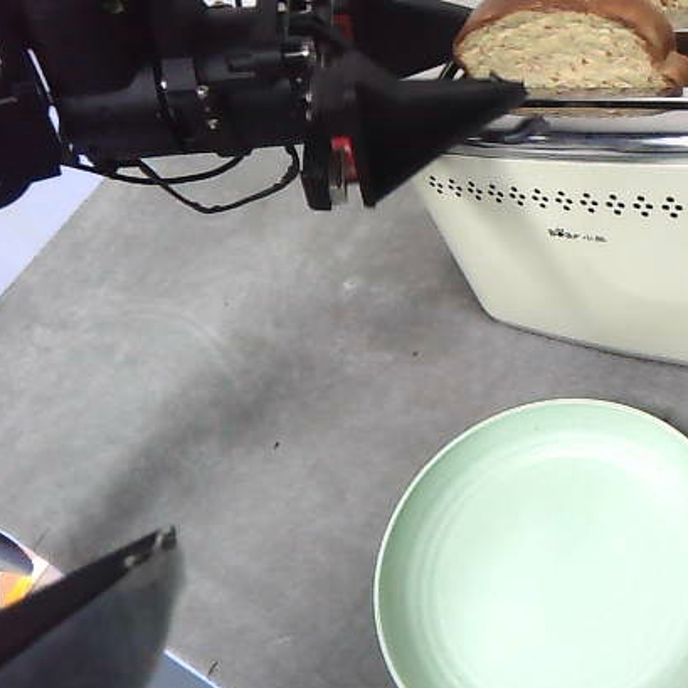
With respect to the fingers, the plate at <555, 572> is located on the right.
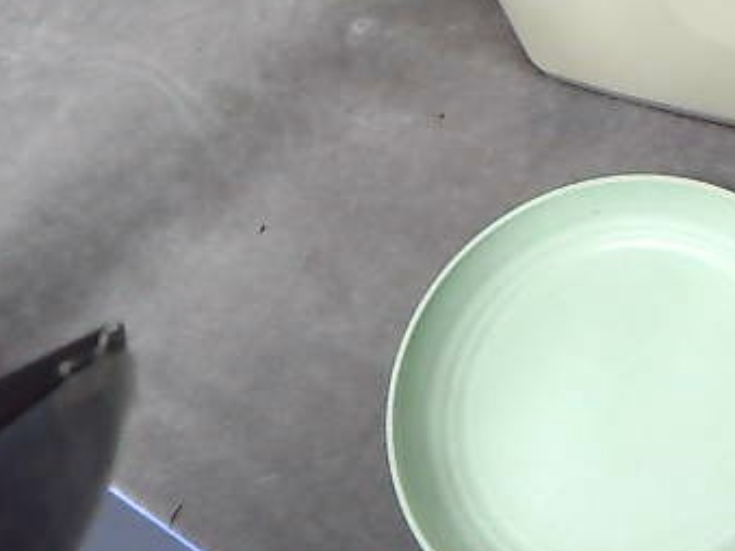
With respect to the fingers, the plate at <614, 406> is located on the right.
